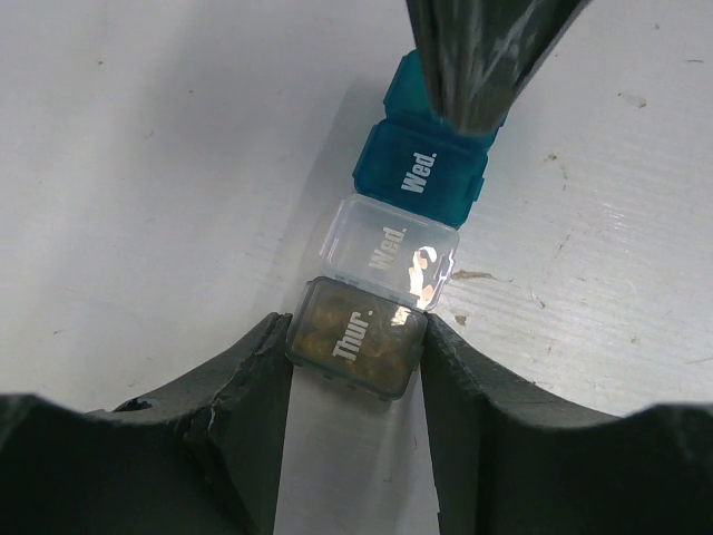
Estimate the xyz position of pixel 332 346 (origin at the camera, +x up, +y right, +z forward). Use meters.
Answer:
(-0.022, -0.007, 0.130)

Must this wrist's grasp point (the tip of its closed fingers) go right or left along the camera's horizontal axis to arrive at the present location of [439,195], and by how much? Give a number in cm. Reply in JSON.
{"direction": "right", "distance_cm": 2.6}

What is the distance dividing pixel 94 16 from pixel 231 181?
102 mm

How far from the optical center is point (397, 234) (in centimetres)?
13.8

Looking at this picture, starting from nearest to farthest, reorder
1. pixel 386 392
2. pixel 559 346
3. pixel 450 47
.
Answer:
pixel 450 47
pixel 386 392
pixel 559 346

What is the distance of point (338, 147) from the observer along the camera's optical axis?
0.169 m

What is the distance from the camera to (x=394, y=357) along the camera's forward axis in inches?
5.06

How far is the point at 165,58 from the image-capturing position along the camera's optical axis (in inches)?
7.12

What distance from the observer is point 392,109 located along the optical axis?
14.5 cm

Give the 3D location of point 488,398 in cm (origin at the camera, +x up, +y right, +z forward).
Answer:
(-2.3, 2.4, 7.8)

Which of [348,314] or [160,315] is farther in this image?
[160,315]

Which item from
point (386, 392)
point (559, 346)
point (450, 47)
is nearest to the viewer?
point (450, 47)

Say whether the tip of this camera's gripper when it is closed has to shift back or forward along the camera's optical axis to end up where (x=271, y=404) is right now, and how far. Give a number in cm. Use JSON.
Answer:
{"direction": "back", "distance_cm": 3.9}

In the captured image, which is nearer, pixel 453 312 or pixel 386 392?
pixel 386 392

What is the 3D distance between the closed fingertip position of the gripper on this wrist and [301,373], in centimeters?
2.6

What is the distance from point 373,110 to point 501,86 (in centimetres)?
9.6

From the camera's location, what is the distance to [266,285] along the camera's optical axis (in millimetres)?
159

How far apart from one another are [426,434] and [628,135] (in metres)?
0.136

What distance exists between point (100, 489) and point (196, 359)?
0.368 ft

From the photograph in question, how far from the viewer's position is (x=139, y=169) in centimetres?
17.0

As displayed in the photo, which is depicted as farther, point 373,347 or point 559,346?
point 559,346

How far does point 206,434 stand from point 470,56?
7.5cm

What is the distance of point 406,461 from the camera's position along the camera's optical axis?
0.473ft

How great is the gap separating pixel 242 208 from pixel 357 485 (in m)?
0.106

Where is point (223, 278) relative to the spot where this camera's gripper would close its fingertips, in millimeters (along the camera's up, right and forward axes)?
(16, -49, 10)

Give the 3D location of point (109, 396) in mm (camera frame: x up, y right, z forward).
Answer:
(-44, -87, 152)

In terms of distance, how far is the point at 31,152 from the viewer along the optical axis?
17.4 centimetres
